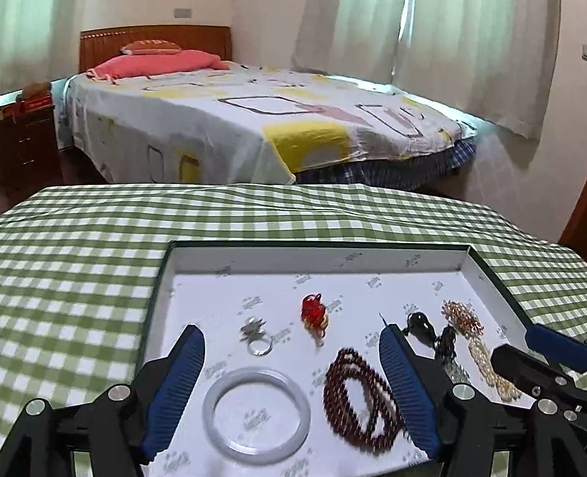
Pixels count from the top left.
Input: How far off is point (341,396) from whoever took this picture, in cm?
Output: ~18.9 centimeters.
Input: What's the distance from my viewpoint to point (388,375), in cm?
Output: ~10.2 centimeters.
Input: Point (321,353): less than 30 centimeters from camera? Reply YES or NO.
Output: YES.
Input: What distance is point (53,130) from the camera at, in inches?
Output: ~55.7 inches.
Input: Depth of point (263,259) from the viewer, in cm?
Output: ~29.1 centimeters.
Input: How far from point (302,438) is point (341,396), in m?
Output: ~0.040 meters.
